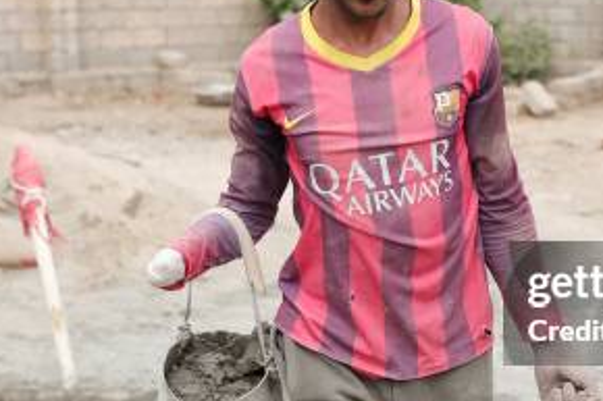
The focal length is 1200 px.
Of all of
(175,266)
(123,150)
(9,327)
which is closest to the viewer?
(175,266)

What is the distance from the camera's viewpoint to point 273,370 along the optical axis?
7.30 ft

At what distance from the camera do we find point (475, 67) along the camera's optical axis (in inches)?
81.9

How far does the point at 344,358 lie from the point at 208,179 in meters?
6.92

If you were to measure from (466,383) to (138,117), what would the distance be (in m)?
10.2

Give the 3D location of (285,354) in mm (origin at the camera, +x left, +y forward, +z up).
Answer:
(27, 2170, -277)

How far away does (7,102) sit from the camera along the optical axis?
41.7 ft

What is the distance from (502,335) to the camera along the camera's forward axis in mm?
5439

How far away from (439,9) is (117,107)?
35.5 ft

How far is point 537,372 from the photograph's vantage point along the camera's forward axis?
88.5 inches

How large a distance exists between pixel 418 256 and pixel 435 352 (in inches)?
6.8

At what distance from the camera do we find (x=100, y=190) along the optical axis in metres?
6.90

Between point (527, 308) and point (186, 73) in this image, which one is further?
point (186, 73)

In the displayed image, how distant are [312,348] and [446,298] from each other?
0.82 ft

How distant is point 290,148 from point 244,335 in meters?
0.52

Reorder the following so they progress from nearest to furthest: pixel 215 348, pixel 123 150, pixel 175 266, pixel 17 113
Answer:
1. pixel 175 266
2. pixel 215 348
3. pixel 123 150
4. pixel 17 113

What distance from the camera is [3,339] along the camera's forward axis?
17.6ft

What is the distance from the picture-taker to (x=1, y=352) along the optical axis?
5200mm

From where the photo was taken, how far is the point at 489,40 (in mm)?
2123

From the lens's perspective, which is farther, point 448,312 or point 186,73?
point 186,73

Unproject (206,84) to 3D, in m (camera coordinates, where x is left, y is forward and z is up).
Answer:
(1.01, 12.93, 1.25)

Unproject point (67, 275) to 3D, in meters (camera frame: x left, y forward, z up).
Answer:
(1.19, 6.23, -0.38)

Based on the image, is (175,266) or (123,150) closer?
(175,266)
